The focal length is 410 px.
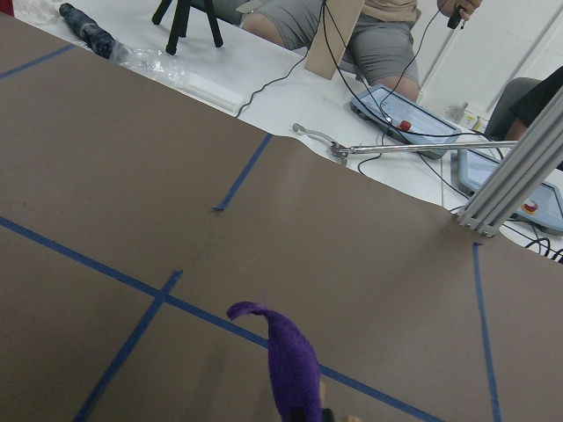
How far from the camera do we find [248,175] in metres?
0.645

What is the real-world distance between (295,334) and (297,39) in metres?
1.433

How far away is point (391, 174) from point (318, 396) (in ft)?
2.837

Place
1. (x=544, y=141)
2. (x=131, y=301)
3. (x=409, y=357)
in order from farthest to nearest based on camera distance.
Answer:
(x=544, y=141) > (x=409, y=357) > (x=131, y=301)

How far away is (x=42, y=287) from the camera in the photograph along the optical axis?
0.415 meters

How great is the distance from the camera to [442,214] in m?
0.732

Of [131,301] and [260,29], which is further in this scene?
[260,29]

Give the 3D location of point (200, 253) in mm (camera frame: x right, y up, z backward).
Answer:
(-101, -50, -507)

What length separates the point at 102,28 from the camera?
0.960m

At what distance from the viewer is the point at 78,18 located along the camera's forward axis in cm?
97.2

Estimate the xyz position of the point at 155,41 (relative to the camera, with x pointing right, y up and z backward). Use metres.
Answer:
(-0.337, 0.458, -1.089)

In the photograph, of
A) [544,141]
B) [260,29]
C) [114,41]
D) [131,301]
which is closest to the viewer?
[131,301]

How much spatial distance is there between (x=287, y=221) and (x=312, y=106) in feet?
1.954

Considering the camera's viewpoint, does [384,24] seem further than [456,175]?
Yes

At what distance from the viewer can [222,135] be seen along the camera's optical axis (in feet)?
2.293

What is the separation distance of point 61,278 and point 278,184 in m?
0.339

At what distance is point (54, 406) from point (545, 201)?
1.154 m

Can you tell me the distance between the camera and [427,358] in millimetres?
498

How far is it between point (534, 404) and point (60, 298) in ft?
1.828

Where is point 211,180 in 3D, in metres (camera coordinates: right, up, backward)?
(-0.105, 0.049, -0.610)

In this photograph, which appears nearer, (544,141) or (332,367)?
(332,367)

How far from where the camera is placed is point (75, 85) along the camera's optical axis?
2.207ft

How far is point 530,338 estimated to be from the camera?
575mm
